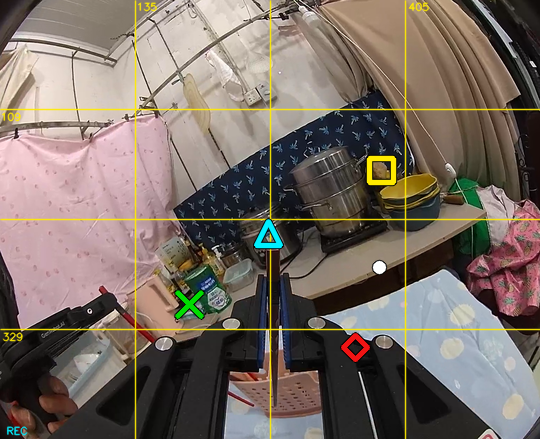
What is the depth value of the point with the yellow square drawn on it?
0.824 metres
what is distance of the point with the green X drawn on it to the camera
0.945 metres
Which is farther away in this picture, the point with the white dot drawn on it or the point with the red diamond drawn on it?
the point with the white dot drawn on it
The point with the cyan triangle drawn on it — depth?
0.953 metres
